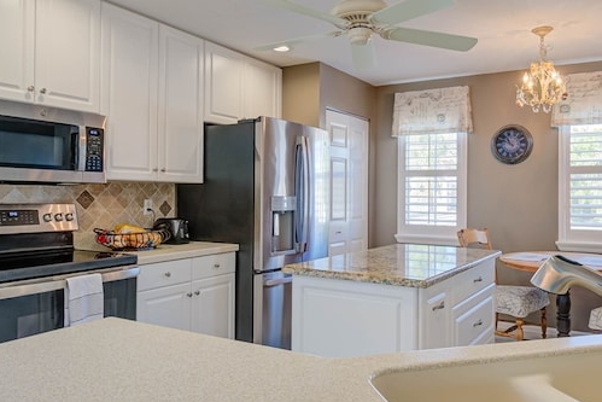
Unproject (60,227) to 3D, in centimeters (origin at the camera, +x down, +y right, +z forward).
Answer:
(15, -142, 294)

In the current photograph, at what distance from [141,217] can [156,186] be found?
0.26 meters

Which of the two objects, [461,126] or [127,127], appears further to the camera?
[461,126]

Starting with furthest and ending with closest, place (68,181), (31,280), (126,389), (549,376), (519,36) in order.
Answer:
1. (519,36)
2. (68,181)
3. (31,280)
4. (549,376)
5. (126,389)

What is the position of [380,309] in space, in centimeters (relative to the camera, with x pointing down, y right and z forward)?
(46, 34, 204)

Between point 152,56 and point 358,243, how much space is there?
104 inches

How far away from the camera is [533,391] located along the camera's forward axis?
3.20 ft

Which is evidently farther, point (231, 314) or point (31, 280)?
point (231, 314)

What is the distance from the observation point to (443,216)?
15.4 ft

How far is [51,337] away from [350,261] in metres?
1.54

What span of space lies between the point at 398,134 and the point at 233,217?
2.21 m

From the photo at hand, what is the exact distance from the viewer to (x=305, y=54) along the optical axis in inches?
154

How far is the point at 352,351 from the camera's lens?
212 cm

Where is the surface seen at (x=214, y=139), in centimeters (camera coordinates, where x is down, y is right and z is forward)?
(-46, -64, 357)

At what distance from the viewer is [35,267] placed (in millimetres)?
2260

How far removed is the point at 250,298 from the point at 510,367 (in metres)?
2.50

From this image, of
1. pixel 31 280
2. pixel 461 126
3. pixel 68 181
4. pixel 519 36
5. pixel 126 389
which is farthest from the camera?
pixel 461 126

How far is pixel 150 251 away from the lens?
296 cm

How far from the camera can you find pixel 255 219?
3.31 metres

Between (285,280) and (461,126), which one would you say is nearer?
(285,280)

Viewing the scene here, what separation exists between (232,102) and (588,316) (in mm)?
3469

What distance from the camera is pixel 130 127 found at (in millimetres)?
3086

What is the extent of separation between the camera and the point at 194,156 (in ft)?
11.6
